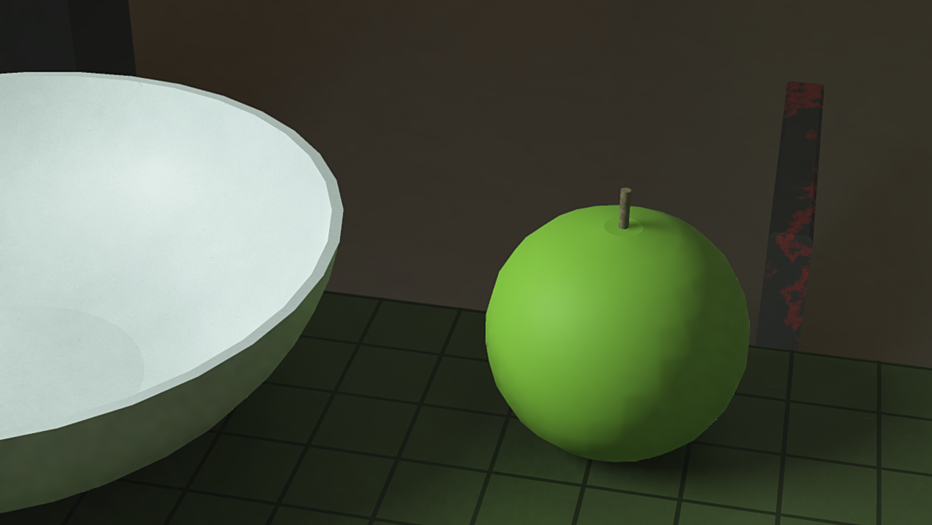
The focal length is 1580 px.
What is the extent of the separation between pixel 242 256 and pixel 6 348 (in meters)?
0.070

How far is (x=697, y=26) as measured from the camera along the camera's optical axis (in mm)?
2714

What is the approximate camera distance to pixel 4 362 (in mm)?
434

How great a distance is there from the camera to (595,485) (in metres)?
0.396

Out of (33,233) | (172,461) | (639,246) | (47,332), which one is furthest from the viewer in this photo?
(33,233)

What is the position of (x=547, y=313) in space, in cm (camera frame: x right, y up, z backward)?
(1.9, -1.2, -37.4)

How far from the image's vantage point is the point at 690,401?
37.5 cm

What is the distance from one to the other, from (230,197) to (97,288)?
0.048 meters

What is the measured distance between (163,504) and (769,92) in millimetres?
2194

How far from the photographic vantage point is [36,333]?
446 millimetres

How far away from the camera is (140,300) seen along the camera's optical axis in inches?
18.06

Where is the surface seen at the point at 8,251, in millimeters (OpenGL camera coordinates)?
(-137, 3, -472)

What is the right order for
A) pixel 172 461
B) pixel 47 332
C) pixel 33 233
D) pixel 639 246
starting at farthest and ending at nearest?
pixel 33 233, pixel 47 332, pixel 172 461, pixel 639 246

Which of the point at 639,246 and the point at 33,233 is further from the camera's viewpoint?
the point at 33,233

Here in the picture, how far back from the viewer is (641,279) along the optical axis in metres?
0.372

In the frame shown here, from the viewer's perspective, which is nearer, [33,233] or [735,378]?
[735,378]

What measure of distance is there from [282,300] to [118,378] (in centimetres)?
5.0

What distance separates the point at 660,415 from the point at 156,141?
0.188 meters

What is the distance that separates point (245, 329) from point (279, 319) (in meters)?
0.067

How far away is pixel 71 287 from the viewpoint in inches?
18.31

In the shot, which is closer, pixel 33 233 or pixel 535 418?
pixel 535 418

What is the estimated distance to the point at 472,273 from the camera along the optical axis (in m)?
2.015

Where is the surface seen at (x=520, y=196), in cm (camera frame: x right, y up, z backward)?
(7.5, 9.1, -219.1)
